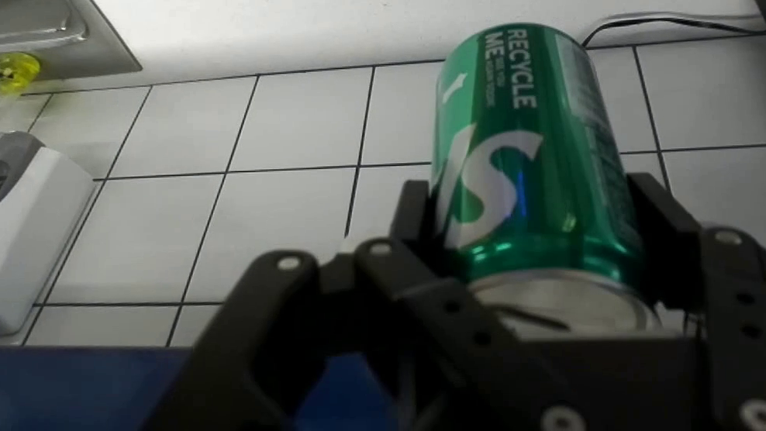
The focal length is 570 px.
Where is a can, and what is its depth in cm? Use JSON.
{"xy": [535, 226], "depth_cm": 12.7}
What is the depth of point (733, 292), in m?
0.095
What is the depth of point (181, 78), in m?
0.984
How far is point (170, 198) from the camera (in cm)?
82.9
